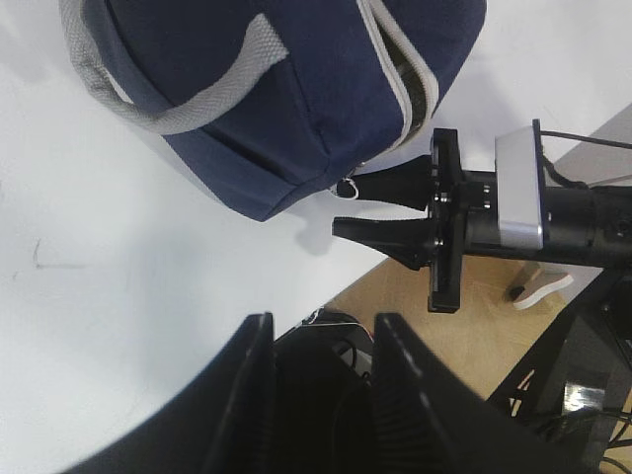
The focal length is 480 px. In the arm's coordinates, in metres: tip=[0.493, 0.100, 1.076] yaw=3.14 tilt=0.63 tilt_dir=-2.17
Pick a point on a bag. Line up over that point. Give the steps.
Bag: at (273, 94)
Going straight down, the gripper lands at: (185, 312)
Error right in the image ≈ 0.016 m
Error up in the image ≈ 0.113 m
Image right, in the arm's axes = (cos(yaw), sin(yaw)) = (cos(3.14), sin(3.14)) = (-1.000, 0.002)
Image up, in the arm's axes = (-sin(yaw), cos(yaw)) = (-0.002, -1.000)
Move = error right × image right + error up × image up = 0.016 × (-1.000, 0.002) + 0.113 × (-0.002, -1.000) = (-0.016, -0.113) m
Target = tip + move = (0.493, 0.100) + (-0.016, -0.113) = (0.477, -0.013) m
Length of the move = √((-0.016)² + (-0.113)²) = 0.114 m
Already lined up (within 0.02 m)? 0.114 ≥ 0.02, so no
